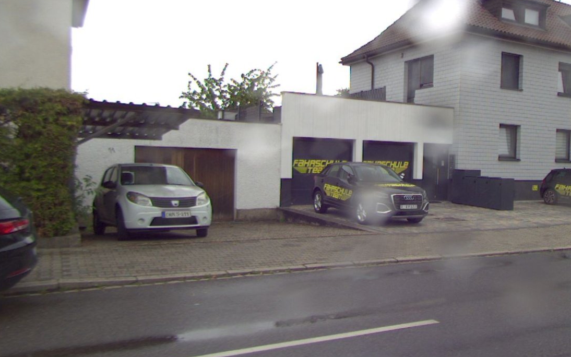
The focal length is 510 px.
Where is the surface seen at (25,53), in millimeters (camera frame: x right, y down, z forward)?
(-6416, -3019, 13903)

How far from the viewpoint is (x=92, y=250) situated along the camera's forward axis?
840cm

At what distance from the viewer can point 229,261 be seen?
7.98 meters

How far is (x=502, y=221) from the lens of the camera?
1304 cm

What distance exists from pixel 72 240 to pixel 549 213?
1286 centimetres

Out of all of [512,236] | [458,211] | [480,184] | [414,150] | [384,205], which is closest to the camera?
[512,236]

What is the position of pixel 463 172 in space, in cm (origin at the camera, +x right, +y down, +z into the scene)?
(667, -22, 1858)

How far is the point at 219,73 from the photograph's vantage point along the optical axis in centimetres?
3158

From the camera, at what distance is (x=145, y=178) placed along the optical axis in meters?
10.5

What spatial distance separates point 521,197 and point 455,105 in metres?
4.55

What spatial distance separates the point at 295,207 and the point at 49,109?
8102 mm

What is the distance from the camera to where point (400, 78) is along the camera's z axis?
74.1 feet

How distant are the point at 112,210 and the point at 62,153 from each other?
61.4 inches

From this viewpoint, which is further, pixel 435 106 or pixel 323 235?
pixel 435 106

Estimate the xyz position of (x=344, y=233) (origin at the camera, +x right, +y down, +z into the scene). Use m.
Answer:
(1.23, 1.08, 10.57)

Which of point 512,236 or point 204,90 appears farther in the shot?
point 204,90

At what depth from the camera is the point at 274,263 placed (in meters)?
8.01

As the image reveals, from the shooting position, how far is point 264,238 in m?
9.74

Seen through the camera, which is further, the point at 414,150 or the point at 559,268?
the point at 414,150

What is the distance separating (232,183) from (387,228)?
6.56 m

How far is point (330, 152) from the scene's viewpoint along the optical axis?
17.9 metres

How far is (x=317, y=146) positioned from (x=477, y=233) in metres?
7.69

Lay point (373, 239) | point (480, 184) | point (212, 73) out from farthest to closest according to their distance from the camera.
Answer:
point (212, 73) → point (480, 184) → point (373, 239)
